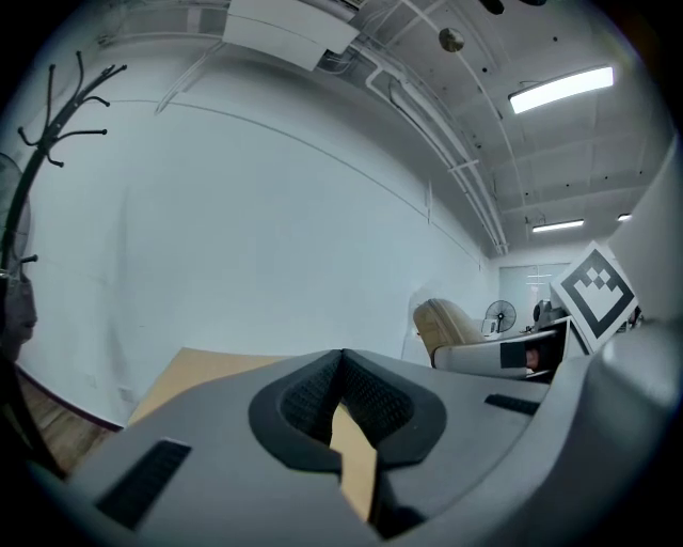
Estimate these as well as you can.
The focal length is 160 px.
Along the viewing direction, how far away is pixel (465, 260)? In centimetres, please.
267.8 cm.
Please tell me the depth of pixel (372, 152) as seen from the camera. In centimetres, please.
147.3 cm.
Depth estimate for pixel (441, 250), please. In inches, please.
81.4 in.
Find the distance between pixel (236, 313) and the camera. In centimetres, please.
77.3 cm.
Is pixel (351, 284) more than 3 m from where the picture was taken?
No.
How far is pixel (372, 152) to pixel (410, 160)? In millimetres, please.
770 mm.
